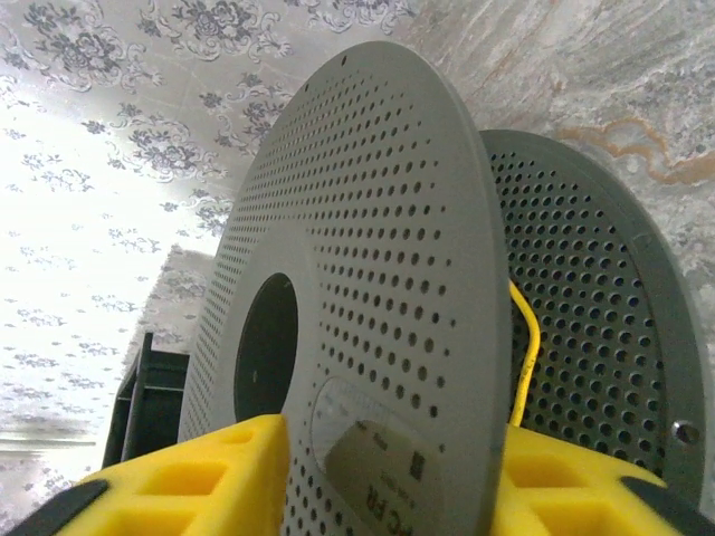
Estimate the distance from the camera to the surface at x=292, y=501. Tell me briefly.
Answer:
About 3.9 inches.
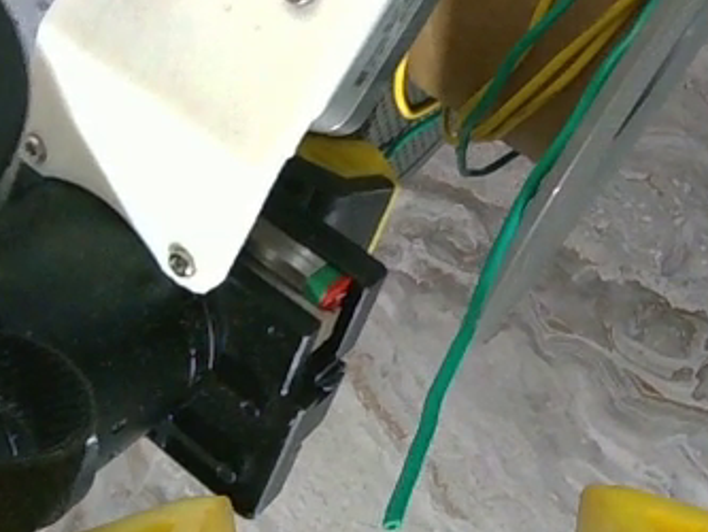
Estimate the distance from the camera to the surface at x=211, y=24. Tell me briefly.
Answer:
About 5.4 inches.
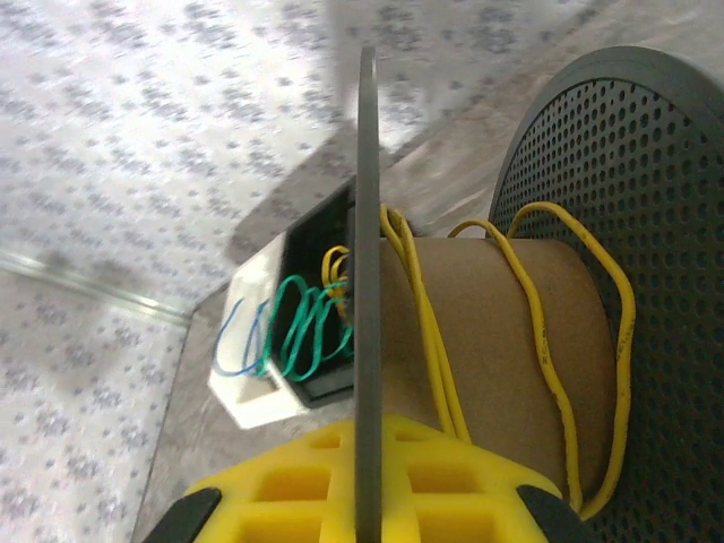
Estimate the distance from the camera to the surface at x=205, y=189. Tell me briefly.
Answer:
About 23.5 inches.
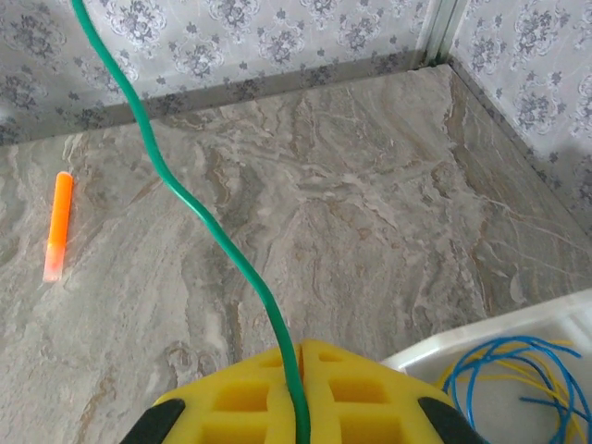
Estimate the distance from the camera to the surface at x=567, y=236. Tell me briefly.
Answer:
About 15.0 inches.
